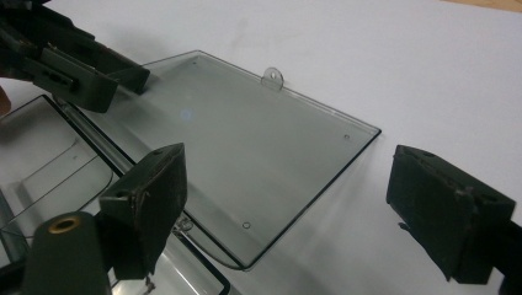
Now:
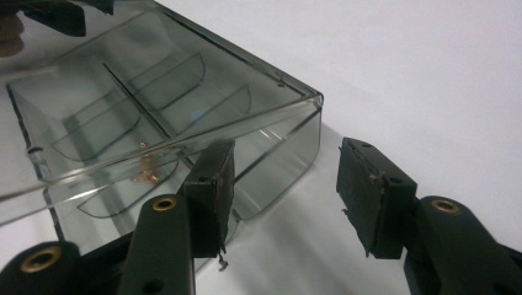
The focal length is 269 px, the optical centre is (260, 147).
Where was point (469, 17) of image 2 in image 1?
[415, 81]
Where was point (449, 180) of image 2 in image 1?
out of view
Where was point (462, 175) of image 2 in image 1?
out of view
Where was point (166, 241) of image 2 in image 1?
on the gripper
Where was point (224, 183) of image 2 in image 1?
on the gripper
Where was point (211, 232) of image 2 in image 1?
on the gripper
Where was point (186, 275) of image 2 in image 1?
on the gripper
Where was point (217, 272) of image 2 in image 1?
out of view
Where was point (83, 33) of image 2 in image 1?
moved
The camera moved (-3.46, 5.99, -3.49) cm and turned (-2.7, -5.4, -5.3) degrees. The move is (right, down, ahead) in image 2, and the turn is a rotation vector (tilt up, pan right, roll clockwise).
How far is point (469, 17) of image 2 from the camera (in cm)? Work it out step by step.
In image 1: (415, 81)
Lens distortion: small
Corrected for the turn = (415, 81) rotated by (2.7, 5.4, 5.3) degrees = (460, 80)
Parallax in y = 80 - 17 = 63 px
Pixels from centre = 80 - 147 = -67 px
Depth = (focal length * move down - pixels from centre * move ahead) / parallax = (269 * 5.99 - (-67) * (-3.49)) / 63 = (1611.31 - 233.83) / 63 = 1377.48 / 63 = 21.9 cm
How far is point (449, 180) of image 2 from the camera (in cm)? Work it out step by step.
In image 1: out of view, so can't triangulate
Estimated depth ≈ 14.2 cm
